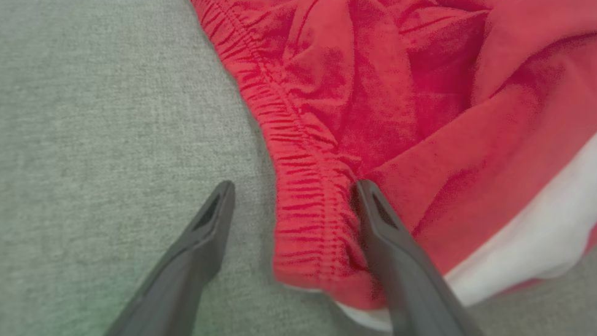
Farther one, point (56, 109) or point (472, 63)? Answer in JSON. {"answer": "point (472, 63)"}
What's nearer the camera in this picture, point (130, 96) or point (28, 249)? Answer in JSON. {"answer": "point (28, 249)"}
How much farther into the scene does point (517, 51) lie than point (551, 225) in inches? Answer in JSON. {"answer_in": 1.0}
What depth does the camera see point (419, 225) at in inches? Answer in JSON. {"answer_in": 4.3}
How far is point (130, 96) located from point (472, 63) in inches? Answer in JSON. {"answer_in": 6.3}
